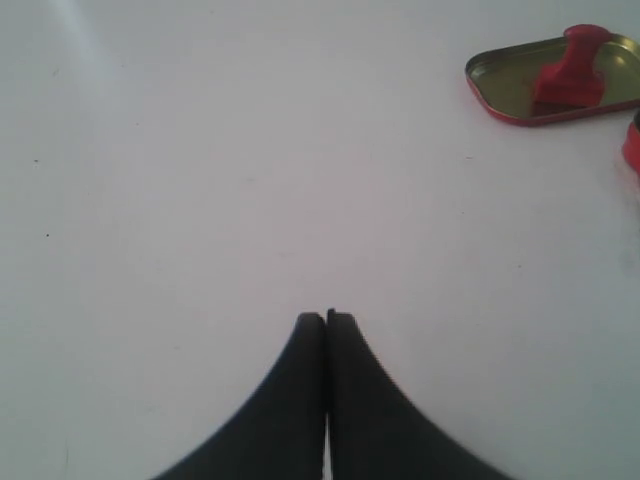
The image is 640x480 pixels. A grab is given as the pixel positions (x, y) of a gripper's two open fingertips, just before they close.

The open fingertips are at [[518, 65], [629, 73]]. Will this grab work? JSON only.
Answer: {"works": true}

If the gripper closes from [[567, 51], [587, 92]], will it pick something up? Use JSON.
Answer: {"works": true}

